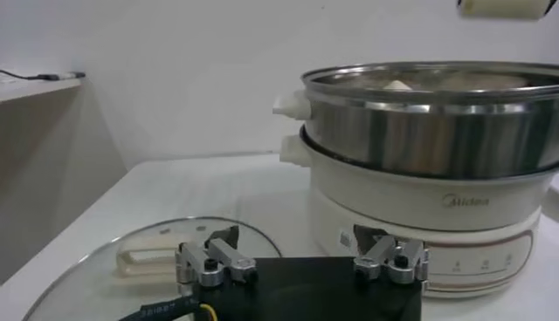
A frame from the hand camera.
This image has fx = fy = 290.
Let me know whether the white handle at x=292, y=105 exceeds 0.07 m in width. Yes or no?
No
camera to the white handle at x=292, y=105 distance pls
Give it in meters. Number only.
0.333
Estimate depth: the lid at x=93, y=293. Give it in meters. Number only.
0.337
